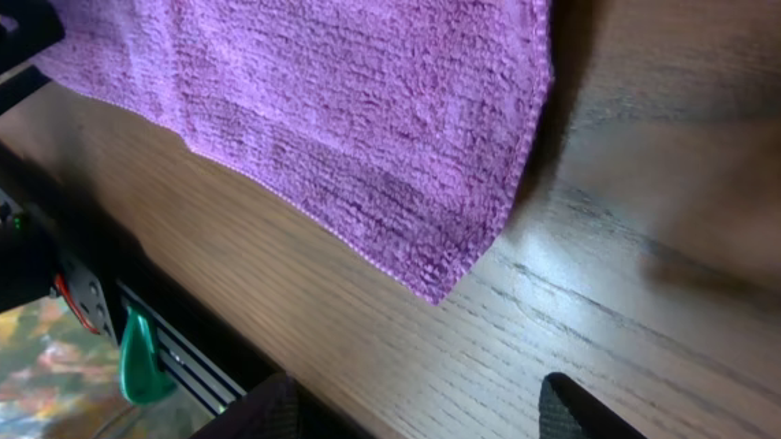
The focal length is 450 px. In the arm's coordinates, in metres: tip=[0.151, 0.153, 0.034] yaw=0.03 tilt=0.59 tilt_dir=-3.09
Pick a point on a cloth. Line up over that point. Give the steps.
Cloth: at (364, 101)
Going straight down, the gripper lands at: (509, 300)
Error right in the picture ≈ -0.049 m
Error up in the picture ≈ 0.054 m
Picture right, in the arm's axes = (cos(yaw), sin(yaw)) = (cos(0.03), sin(0.03)) = (1.000, 0.030)
Picture up, in the arm's axes = (-sin(yaw), cos(yaw)) = (-0.030, 1.000)
Move = error right · picture right + error up · picture up = -0.049 · (1.000, 0.030) + 0.054 · (-0.030, 1.000) = (-0.051, 0.053) m
Goal = tip + move = (0.151, 0.153) + (-0.051, 0.053) = (0.100, 0.206) m
Length of the move = √((-0.051)² + 0.053²) = 0.074 m
Already lined up (within 0.02 m)? 0.074 ≥ 0.02, so no
